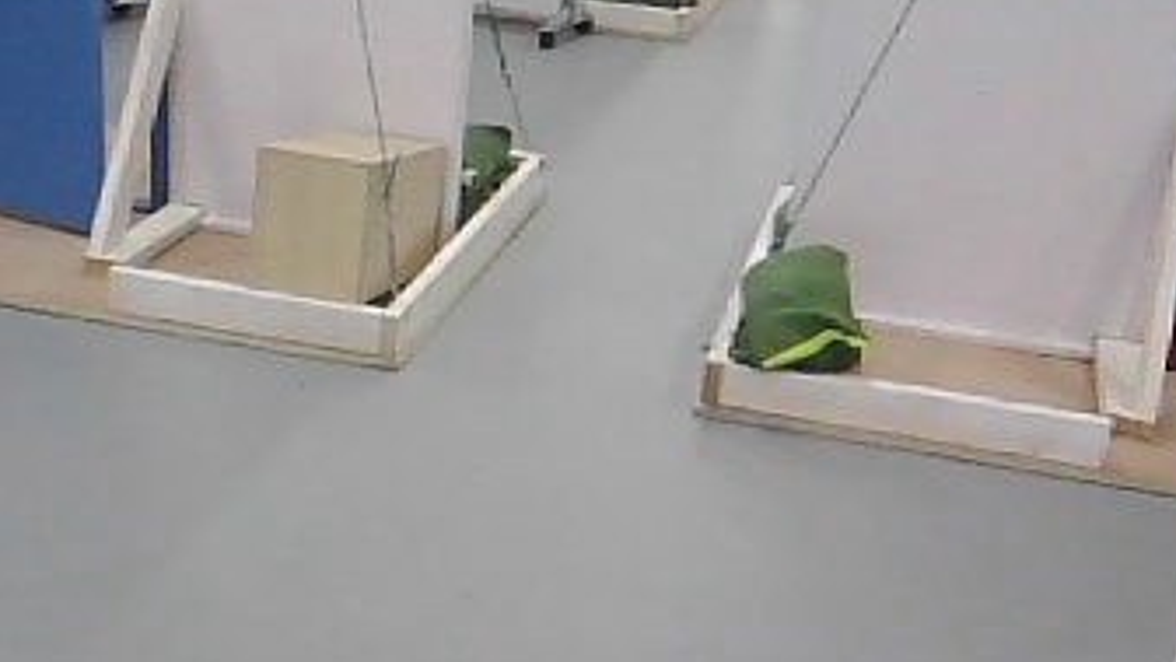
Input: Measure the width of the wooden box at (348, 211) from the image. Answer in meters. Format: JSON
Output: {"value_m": 0.29}
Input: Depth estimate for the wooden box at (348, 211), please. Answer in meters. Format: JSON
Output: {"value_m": 2.93}
